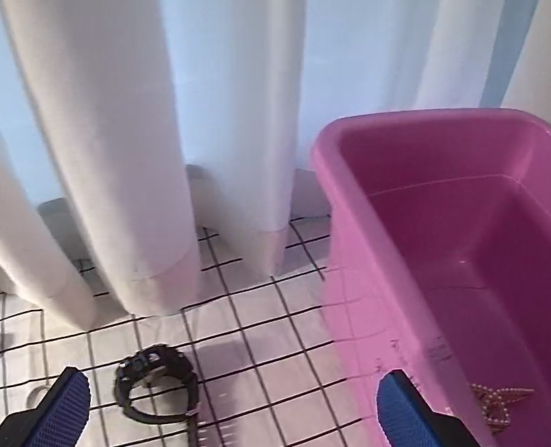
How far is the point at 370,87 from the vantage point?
0.350 metres

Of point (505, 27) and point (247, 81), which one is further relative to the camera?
point (505, 27)

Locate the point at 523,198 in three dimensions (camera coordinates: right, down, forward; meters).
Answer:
(0.243, -0.029, 0.353)

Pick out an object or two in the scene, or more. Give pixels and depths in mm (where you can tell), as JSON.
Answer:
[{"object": "pink plastic tub", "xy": [502, 249], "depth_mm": 387}, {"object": "bead chain", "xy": [500, 398]}, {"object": "black wristwatch", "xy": [160, 398], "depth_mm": 314}]

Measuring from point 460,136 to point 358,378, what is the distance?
213mm

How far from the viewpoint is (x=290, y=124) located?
11.07 inches

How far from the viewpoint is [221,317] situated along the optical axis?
0.374 m

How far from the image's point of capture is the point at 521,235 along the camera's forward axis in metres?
0.361

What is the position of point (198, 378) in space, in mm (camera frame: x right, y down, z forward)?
(-65, 131, 330)

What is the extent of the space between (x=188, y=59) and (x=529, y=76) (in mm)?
302

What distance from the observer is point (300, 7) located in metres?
0.223

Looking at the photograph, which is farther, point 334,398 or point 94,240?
point 334,398

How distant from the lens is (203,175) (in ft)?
1.279

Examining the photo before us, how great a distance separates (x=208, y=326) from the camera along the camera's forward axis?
1.199 feet

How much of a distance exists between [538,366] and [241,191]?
344 millimetres

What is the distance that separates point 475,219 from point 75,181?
0.364 meters

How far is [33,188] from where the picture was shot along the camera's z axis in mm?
327

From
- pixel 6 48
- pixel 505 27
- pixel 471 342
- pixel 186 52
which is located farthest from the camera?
pixel 471 342
